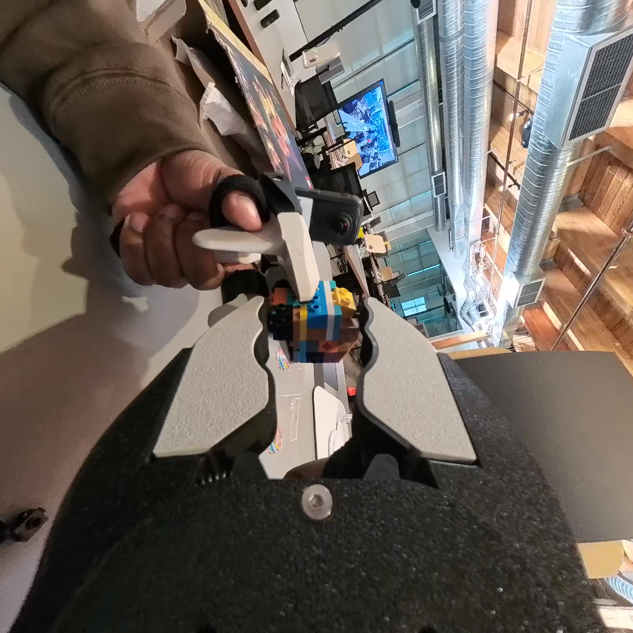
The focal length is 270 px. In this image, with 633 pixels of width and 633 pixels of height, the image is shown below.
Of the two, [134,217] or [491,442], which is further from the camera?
[134,217]

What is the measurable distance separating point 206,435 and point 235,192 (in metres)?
0.128

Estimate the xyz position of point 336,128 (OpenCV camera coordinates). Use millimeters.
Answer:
(361, -3470, 4891)

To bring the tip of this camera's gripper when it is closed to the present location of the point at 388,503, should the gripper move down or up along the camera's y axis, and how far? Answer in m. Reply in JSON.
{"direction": "down", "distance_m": 0.044}

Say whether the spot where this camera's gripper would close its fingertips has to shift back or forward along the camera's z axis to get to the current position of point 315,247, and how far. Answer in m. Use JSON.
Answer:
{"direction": "forward", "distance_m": 0.647}

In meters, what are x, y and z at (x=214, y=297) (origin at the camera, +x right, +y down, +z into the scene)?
(-0.117, -0.021, 0.305)

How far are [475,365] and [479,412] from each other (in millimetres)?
529

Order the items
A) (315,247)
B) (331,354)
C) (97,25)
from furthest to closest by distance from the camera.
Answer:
1. (315,247)
2. (97,25)
3. (331,354)

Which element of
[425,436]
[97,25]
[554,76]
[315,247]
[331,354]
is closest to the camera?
[425,436]

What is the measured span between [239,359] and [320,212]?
0.190 meters

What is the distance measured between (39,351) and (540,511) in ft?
0.742

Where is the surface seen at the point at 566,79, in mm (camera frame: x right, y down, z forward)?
(1827, -1731, 1941)

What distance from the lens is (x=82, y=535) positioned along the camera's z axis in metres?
0.048

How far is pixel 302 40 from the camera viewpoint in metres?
4.493

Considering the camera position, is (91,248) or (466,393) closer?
(466,393)

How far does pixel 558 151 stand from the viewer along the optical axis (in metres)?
2.372

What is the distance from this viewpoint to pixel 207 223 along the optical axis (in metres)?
0.178

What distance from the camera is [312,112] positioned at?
3.633 meters

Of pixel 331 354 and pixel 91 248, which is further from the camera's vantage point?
pixel 91 248

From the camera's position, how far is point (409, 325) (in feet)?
0.349

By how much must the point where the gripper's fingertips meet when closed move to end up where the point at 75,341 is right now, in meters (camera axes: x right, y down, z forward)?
(-0.153, 0.024, 0.024)

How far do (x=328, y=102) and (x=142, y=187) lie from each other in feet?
14.269

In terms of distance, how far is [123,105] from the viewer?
0.167 m

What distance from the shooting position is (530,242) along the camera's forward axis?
10.801 ft

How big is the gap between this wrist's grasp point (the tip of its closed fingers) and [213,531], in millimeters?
110

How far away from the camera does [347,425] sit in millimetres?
575

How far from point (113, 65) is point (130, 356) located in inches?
7.38
